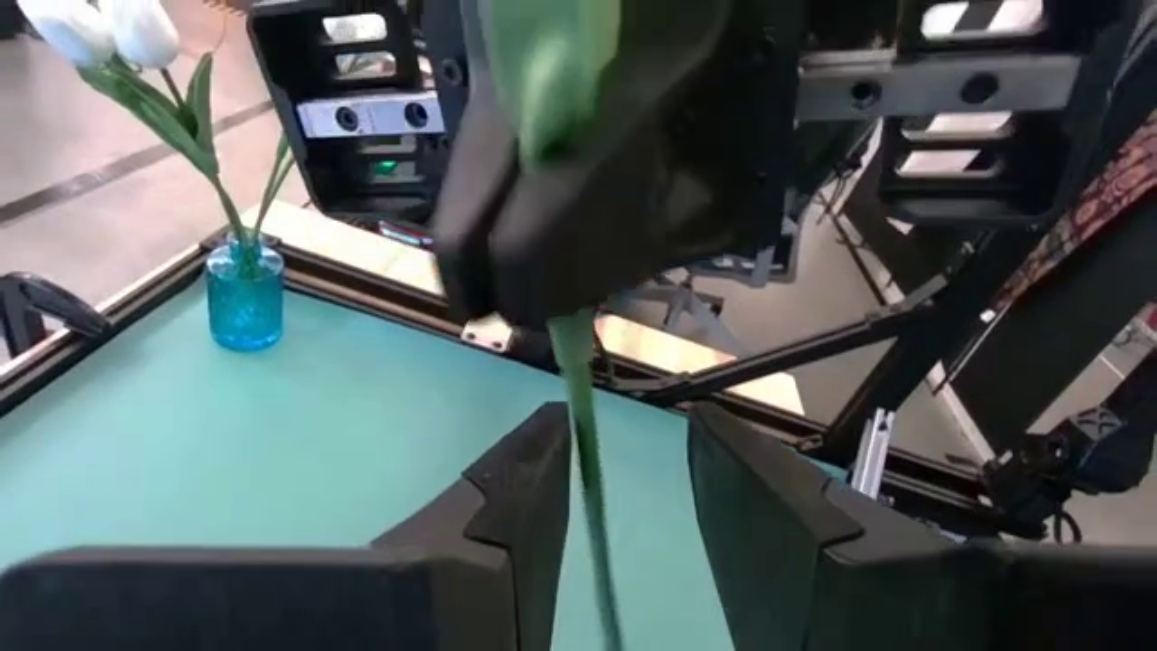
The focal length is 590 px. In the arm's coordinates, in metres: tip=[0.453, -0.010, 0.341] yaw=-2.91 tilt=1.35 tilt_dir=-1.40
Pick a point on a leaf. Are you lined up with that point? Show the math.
Leaf: pixel (127, 89)
Going straight down, the gripper lands: below the image
Gap right in the image ≈ -0.284 m
Gap up in the image ≈ 0.302 m
Image right, in the arm's axes = (cos(yaw), sin(yaw)) = (cos(-2.91), sin(-2.91)) = (-0.973, -0.230)
Image up, in the arm's axes = (-sin(yaw), cos(yaw)) = (0.230, -0.973)
Move = gap right × image right + gap up × image up = -0.284 × (-0.973, -0.230) + 0.302 × (0.230, -0.973) = (0.346, -0.229) m
Goal = tip + move = (0.453, -0.010) + (0.346, -0.229) = (0.799, -0.239) m
Distance to move = √(0.346² + (-0.229)²) = 0.415 m
Lined up (within 0.02 m)? 0.415 ≥ 0.02, so no
